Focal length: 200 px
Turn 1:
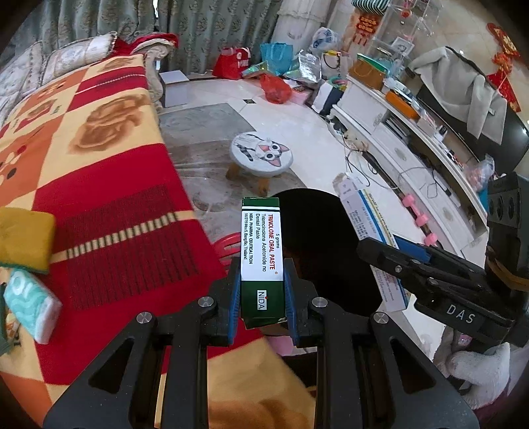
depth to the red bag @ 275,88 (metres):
1.461
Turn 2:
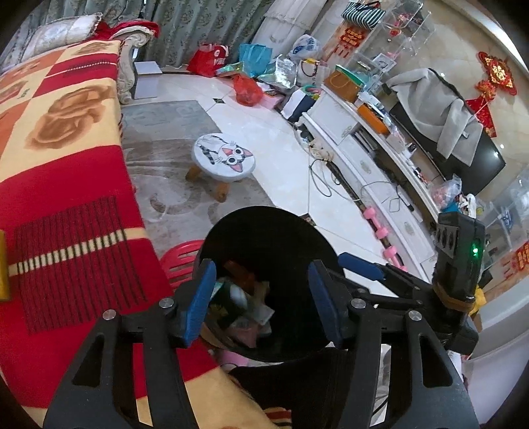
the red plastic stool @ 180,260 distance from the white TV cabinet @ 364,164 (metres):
1.362
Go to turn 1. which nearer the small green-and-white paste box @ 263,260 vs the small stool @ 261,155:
small green-and-white paste box
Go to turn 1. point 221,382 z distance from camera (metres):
0.123
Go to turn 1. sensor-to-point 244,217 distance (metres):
0.120
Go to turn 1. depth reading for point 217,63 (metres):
1.563
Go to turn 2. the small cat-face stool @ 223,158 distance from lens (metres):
0.763
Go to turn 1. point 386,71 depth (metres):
1.014
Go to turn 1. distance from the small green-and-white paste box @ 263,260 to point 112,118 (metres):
0.379
